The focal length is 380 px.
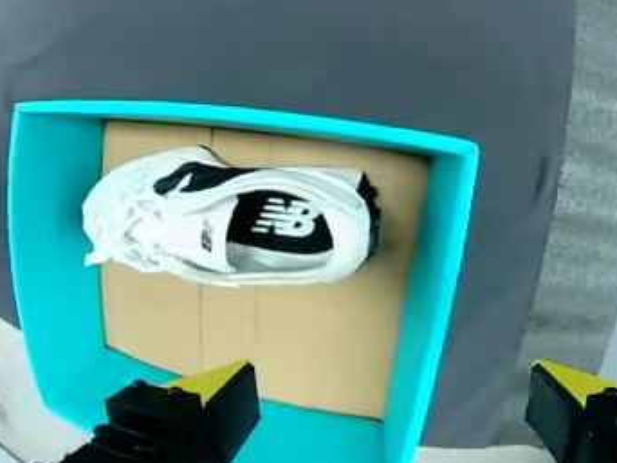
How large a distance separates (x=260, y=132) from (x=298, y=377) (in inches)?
9.88

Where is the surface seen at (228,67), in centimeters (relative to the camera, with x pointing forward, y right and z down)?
(34.7, -8.5, -15.8)

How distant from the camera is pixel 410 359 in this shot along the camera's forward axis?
0.28m

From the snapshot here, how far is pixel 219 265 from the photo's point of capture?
0.874 feet

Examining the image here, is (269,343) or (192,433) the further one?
(269,343)

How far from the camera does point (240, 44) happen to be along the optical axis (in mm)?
341

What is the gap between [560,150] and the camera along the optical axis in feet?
0.99

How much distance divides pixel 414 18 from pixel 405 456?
374mm

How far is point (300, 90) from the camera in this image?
339 mm

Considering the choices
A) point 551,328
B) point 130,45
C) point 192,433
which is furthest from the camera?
point 130,45

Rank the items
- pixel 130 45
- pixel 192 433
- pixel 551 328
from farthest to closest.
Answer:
pixel 130 45, pixel 551 328, pixel 192 433

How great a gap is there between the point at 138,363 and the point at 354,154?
35.5 centimetres

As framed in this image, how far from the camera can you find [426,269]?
10.52 inches

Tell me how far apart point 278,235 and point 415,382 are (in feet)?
0.52

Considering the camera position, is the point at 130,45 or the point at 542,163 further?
the point at 130,45

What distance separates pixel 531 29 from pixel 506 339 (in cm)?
32.0

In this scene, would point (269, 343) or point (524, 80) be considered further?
point (269, 343)

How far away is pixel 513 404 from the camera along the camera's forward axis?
364 millimetres

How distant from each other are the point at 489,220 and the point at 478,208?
0.02m

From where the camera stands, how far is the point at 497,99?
306mm

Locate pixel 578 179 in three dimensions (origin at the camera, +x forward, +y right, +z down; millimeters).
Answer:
(306, 263, -52)

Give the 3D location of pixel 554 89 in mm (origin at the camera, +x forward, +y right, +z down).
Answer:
(291, 230, -140)

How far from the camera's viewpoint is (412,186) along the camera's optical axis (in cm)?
33.2
